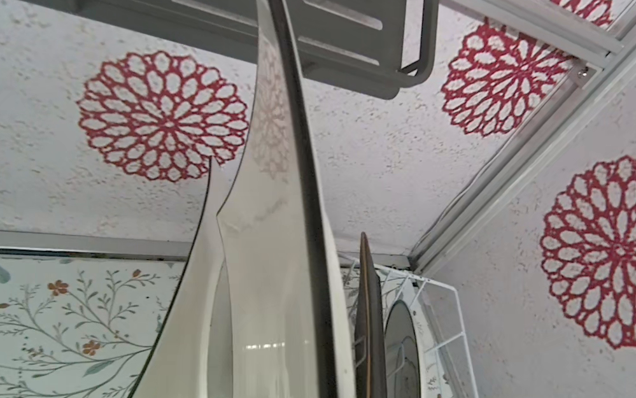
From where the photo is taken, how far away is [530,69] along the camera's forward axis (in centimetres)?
51.4

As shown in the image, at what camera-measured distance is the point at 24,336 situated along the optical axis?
44.4 centimetres

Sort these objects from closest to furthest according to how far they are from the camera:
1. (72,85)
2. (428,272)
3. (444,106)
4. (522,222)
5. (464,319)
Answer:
(72,85), (444,106), (522,222), (464,319), (428,272)

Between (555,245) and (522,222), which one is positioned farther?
(522,222)

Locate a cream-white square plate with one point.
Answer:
(291,221)

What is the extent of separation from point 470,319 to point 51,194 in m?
0.609

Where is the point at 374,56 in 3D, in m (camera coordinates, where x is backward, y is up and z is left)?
(-0.351, 0.110, -0.047)

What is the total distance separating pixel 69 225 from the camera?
1.785 ft

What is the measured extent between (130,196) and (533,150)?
0.535m

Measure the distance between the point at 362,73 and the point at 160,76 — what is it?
0.704 feet

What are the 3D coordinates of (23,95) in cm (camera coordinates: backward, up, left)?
(-41.4, 9.1, 27.5)

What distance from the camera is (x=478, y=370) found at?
65.8 centimetres

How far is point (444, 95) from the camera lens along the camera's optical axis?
1.707 ft

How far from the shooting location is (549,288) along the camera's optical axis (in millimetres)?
564

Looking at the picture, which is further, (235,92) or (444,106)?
(444,106)

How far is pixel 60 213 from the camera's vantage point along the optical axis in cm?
53.0

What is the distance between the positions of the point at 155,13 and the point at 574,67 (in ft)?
1.608

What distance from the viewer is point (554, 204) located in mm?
568
